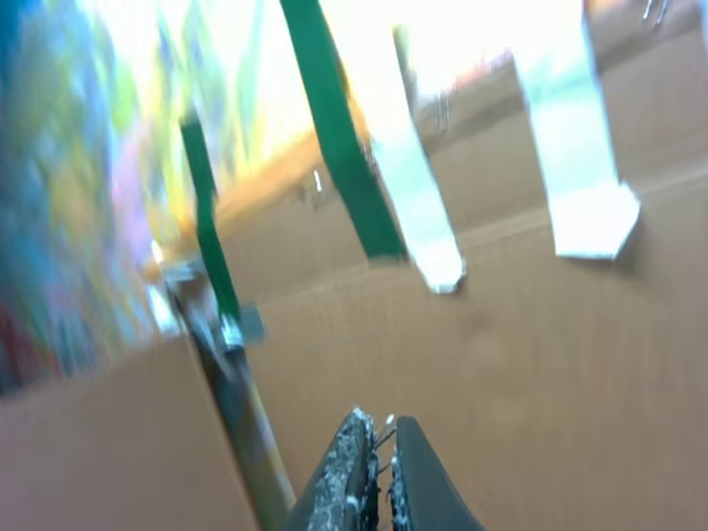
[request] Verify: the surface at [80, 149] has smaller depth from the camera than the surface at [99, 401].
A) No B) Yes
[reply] A
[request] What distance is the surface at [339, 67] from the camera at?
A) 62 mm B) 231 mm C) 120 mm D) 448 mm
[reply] D
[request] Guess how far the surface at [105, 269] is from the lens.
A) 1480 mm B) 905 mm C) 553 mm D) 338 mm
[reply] B
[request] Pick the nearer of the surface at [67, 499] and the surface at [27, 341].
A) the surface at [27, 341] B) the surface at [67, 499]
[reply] B
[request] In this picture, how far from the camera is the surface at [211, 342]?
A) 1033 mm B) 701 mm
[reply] B
